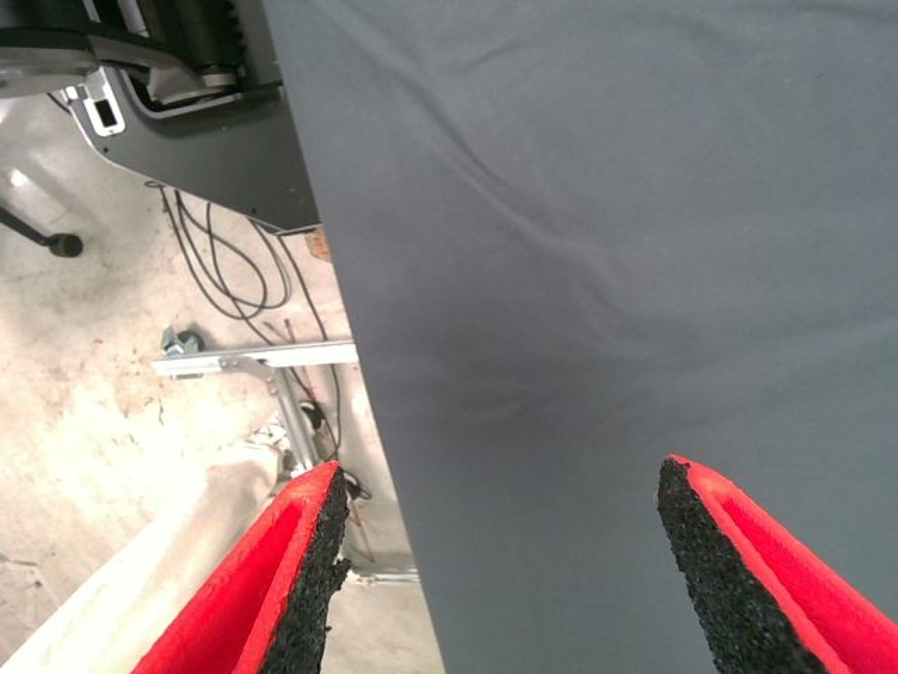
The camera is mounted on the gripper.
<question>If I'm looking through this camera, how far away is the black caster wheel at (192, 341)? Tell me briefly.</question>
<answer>Looks like 1.42 metres.</answer>
